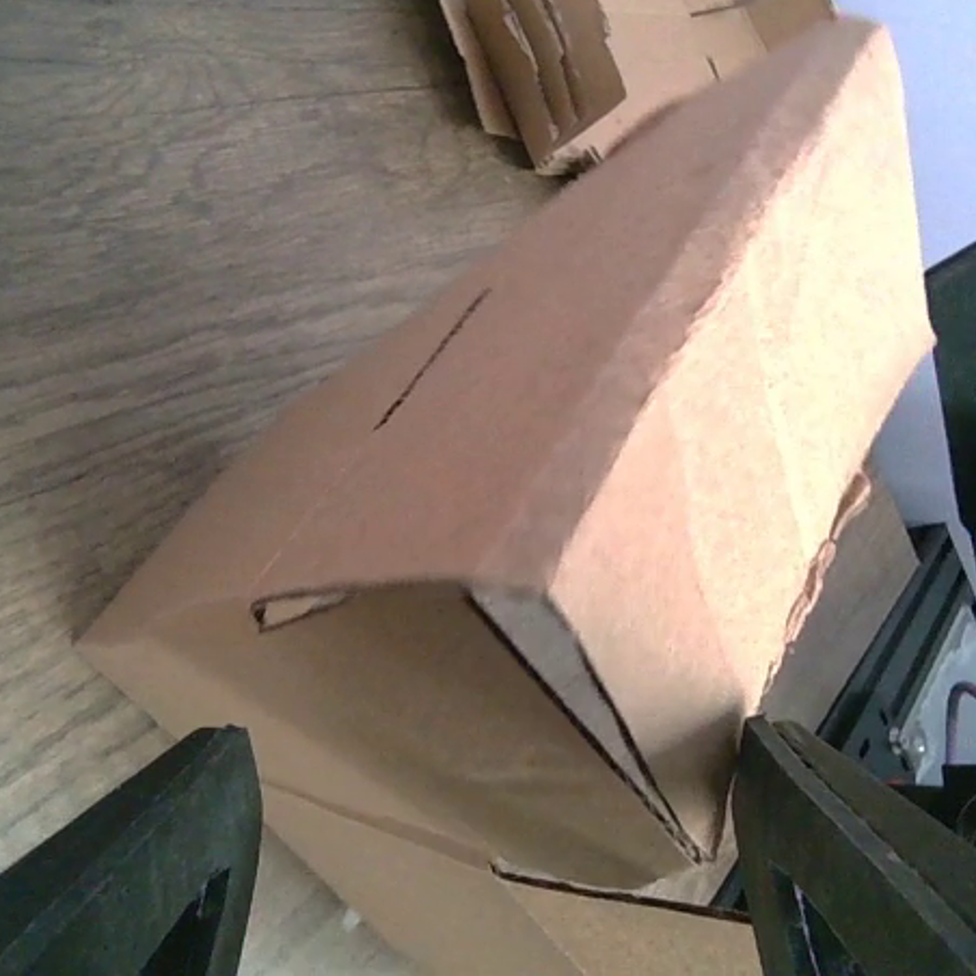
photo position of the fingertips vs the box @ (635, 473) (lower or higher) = lower
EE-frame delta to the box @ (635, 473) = right 1.4cm / up 3.4cm / forward 0.6cm
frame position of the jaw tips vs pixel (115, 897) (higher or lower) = higher
